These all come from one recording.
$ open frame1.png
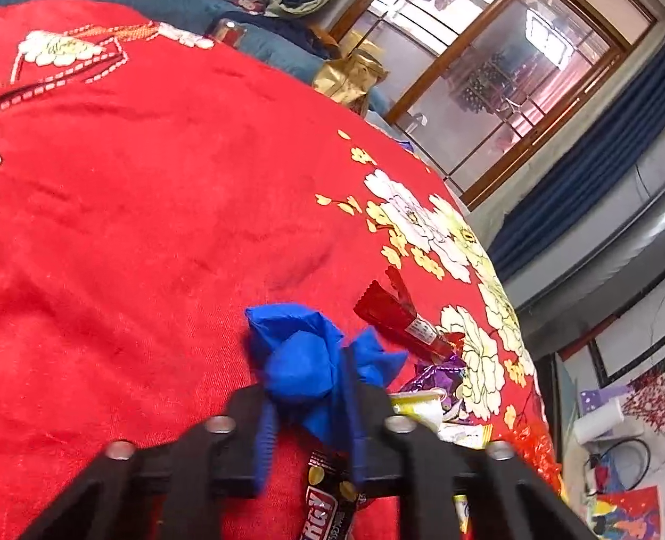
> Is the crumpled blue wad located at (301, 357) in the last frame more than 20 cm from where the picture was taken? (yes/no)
no
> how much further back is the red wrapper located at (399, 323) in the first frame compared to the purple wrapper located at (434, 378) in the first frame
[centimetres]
4 cm
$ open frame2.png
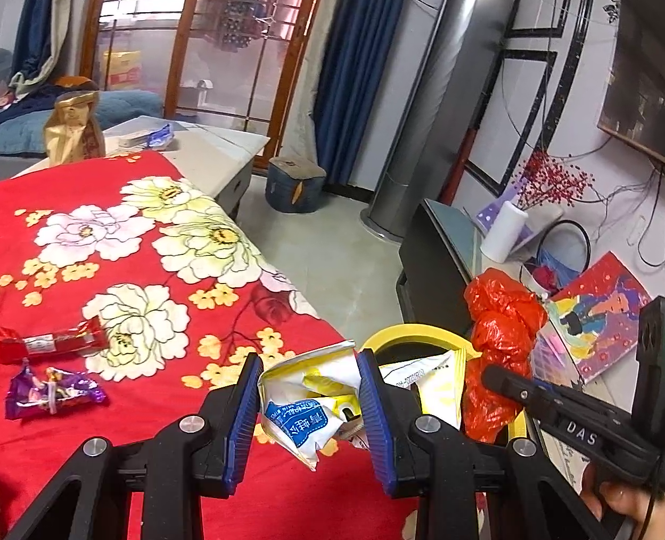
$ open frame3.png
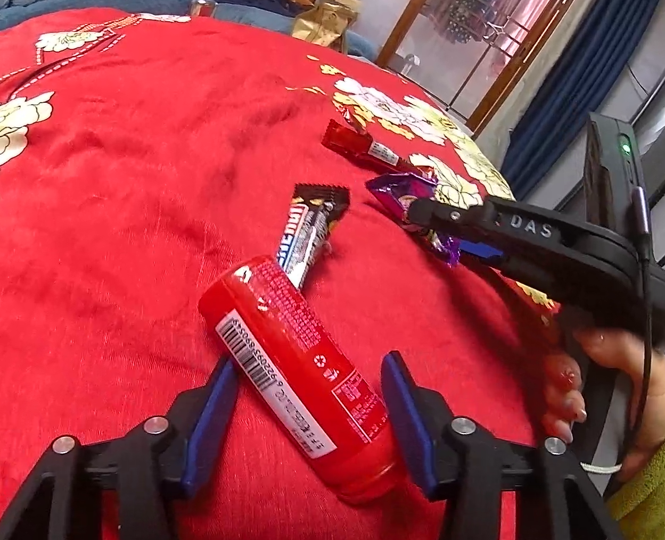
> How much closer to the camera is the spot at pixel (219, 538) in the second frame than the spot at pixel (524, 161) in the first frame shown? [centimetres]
164 cm
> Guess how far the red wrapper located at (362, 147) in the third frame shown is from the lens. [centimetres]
25 cm
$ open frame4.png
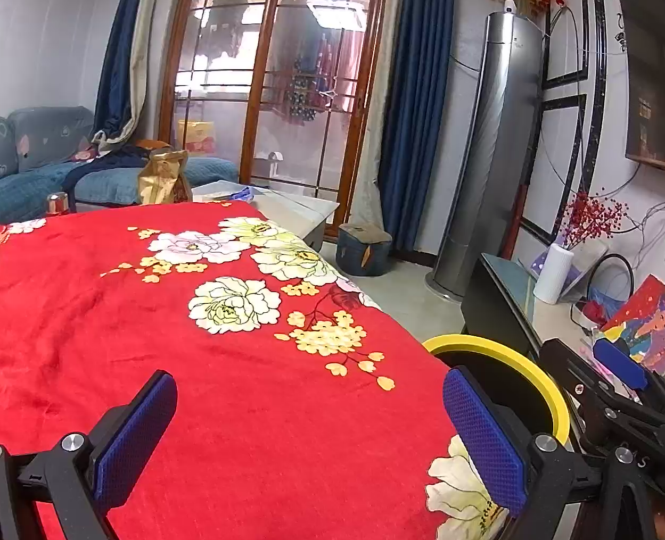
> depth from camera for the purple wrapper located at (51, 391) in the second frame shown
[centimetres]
15 cm
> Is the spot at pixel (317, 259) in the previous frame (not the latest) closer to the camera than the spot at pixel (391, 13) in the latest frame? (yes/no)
yes
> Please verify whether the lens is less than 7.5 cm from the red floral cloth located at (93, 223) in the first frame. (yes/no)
no
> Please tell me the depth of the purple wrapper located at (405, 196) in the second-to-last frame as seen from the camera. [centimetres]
22 cm
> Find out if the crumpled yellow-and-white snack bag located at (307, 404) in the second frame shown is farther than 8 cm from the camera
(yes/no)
yes
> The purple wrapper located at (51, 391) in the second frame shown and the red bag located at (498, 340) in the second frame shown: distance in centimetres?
32 cm
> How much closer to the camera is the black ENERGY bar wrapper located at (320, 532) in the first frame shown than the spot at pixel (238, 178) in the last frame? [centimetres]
230 cm
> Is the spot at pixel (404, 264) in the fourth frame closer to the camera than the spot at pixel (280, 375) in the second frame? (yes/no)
no
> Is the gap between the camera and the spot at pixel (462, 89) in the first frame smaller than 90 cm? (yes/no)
no
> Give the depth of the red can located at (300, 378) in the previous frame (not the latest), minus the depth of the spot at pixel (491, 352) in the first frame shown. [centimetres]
-19 cm
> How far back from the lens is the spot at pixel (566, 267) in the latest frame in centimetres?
91 cm
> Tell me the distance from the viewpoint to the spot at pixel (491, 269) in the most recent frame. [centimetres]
118 cm
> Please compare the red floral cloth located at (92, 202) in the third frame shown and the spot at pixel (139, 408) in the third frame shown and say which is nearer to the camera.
the spot at pixel (139, 408) in the third frame shown
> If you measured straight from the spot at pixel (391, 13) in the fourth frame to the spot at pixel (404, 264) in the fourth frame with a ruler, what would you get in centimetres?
171 cm
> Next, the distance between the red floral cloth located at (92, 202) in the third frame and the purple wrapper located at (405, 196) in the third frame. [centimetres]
19 cm
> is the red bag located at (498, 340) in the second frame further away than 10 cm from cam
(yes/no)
yes
